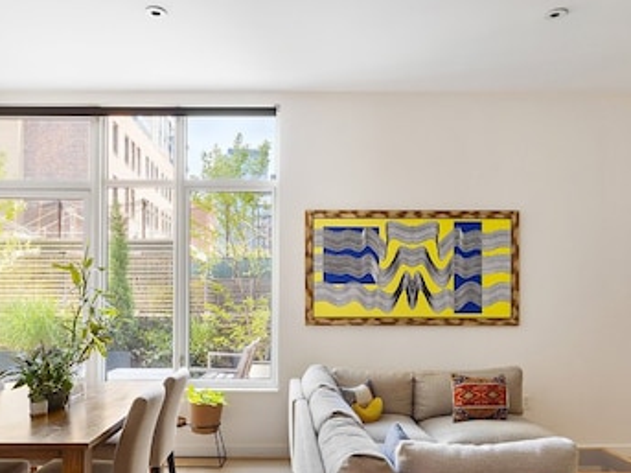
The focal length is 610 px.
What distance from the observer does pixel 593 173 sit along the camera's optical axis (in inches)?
205

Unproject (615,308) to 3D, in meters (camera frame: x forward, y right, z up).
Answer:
(5.08, 2.47, -0.61)

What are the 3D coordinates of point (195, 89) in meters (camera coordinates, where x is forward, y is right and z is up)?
(5.05, -0.98, 1.18)

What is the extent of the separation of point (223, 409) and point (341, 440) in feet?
8.79

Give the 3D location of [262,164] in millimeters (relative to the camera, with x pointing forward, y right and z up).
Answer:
(5204, -457, 588)

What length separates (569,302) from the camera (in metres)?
5.07

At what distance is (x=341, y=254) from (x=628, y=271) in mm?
2379

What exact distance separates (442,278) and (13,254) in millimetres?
3617

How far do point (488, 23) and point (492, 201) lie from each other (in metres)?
1.64

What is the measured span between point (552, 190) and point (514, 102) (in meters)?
0.80

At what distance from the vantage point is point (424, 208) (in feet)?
16.8

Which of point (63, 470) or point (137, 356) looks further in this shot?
point (137, 356)

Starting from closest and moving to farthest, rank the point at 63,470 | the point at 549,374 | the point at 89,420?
1. the point at 63,470
2. the point at 89,420
3. the point at 549,374

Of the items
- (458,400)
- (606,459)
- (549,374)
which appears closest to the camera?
(606,459)

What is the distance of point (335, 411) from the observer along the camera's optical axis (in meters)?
2.74

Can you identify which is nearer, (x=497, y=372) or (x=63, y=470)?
(x=63, y=470)

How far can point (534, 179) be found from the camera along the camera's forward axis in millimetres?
5188

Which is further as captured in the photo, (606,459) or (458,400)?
(458,400)

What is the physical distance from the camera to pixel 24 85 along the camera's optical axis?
4947 mm

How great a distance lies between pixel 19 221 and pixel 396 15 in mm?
3481

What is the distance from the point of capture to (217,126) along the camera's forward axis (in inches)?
206

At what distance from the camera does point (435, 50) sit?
434 cm

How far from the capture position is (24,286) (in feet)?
16.6
